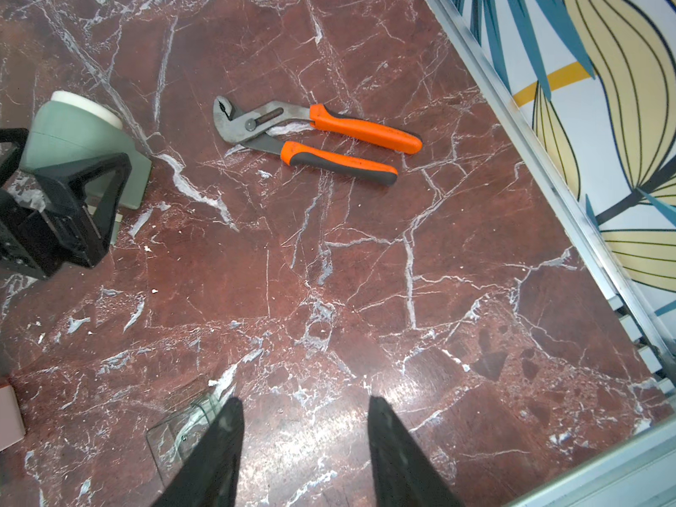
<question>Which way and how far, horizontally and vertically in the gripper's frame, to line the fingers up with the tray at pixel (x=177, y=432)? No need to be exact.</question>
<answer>Aligning the claw with the tray at pixel (x=177, y=432) in the gripper frame takes 12cm left and 18cm down.</answer>
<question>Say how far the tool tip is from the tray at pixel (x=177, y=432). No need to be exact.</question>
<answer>The distance from the fingertips to the tray at pixel (x=177, y=432) is 24cm.</answer>
